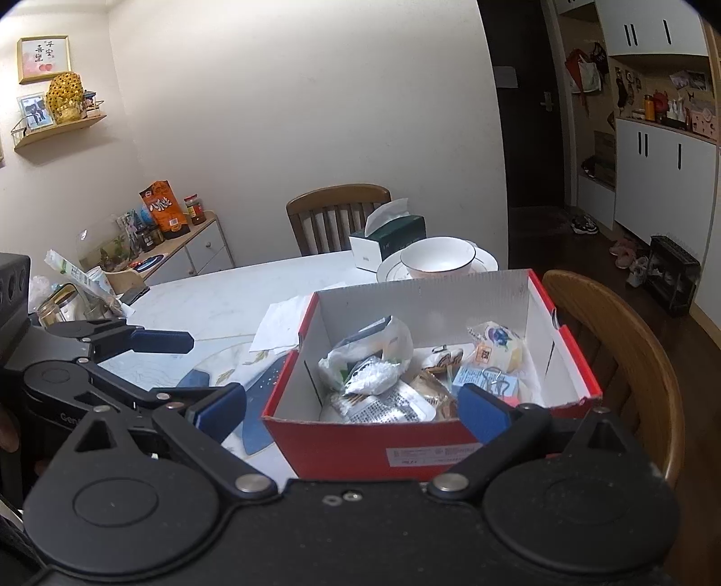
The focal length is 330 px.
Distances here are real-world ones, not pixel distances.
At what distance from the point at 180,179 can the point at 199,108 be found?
35.2 cm

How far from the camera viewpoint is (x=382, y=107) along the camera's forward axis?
114.1cm

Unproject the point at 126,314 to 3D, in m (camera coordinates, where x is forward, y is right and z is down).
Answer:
(0.785, -0.633, 0.018)

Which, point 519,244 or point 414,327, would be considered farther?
point 519,244

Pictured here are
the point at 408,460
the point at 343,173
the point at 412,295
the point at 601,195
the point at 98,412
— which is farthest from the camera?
the point at 601,195

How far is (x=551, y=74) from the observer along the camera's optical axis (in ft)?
6.584

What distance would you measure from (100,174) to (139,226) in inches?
12.52

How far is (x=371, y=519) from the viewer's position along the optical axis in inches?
1.81

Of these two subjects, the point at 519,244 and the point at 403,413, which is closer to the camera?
the point at 403,413

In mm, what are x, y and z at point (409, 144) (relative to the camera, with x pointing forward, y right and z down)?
(1214, 225, -654)

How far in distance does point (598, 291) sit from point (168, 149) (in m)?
1.674

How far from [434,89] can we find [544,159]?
203.7 centimetres

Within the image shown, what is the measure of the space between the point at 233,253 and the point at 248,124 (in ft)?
2.050

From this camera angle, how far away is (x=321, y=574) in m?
0.034

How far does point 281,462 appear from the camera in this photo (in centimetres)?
34.8

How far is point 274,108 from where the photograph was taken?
3.843ft

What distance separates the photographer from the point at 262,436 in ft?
1.261

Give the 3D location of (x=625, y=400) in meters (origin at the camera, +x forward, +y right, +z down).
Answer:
(0.364, 0.406, 0.137)

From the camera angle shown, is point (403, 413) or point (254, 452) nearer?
point (403, 413)

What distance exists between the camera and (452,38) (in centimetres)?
93.8

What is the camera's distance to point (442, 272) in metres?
0.452

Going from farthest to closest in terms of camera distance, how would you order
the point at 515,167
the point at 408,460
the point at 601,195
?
the point at 515,167 > the point at 601,195 > the point at 408,460

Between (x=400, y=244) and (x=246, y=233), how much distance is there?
3.413 ft
